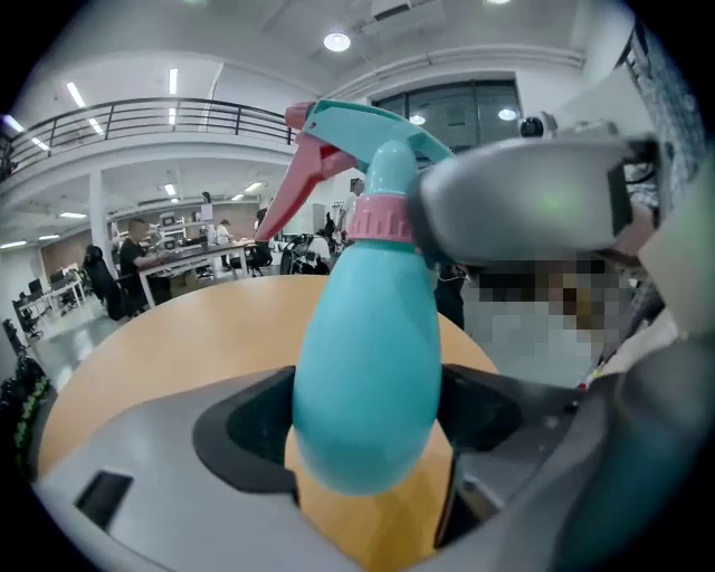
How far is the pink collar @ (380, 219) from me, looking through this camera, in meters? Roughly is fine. 0.06 m
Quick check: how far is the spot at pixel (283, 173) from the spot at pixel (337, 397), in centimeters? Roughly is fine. 483 cm
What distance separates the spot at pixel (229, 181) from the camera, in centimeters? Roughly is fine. 319 cm
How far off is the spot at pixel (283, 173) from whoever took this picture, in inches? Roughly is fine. 138 in
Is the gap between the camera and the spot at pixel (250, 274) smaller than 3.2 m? yes
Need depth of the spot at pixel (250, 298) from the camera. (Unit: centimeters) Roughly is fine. 47 cm
